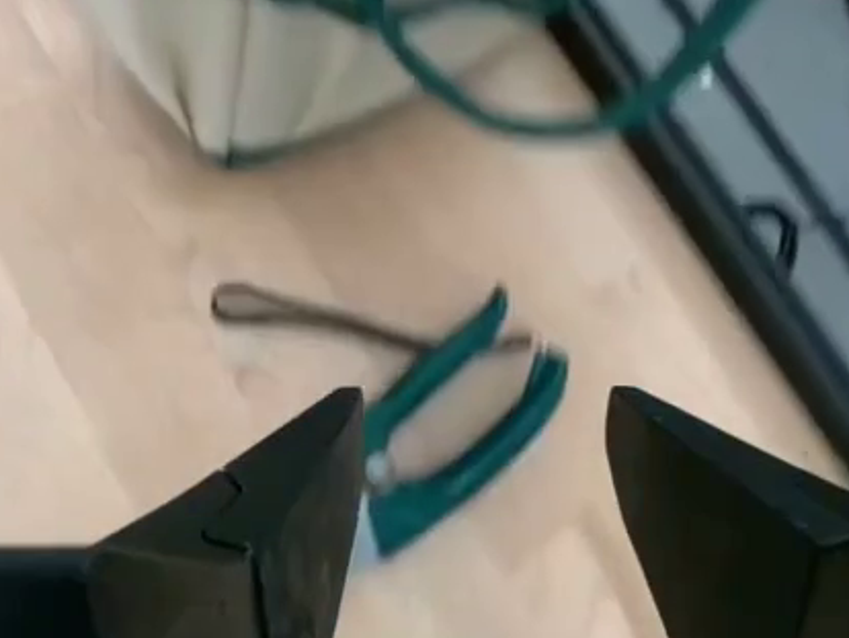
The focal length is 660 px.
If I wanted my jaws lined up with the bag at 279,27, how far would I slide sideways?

Left: 4.9 cm

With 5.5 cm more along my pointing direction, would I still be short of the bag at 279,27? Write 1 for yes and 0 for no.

1

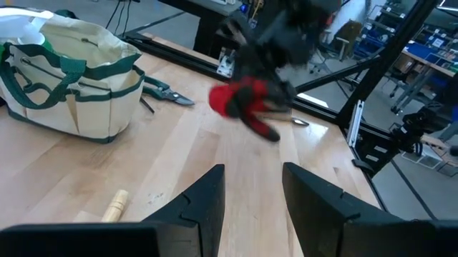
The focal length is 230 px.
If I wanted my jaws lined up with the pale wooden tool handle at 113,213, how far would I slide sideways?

Left: 15.1 cm

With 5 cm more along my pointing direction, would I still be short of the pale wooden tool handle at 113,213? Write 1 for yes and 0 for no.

1

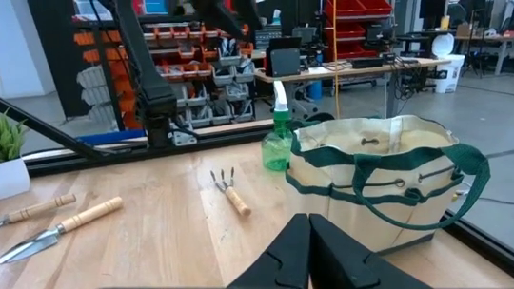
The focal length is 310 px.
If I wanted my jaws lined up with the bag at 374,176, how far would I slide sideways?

Right: 8.3 cm

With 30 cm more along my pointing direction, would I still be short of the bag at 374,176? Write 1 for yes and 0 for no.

0

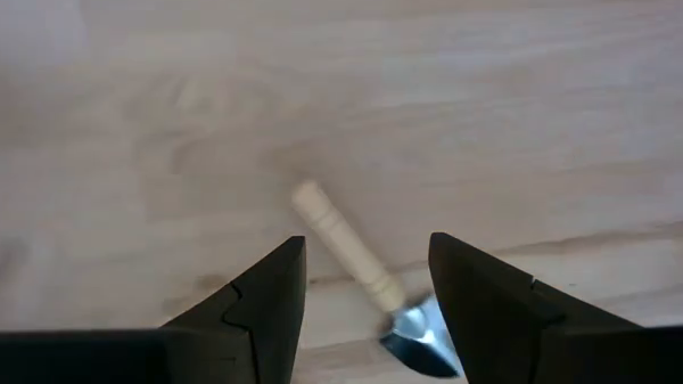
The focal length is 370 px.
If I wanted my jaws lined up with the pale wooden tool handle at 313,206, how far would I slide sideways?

Left: 2.1 cm

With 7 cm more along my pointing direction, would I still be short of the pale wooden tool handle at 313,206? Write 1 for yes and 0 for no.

1

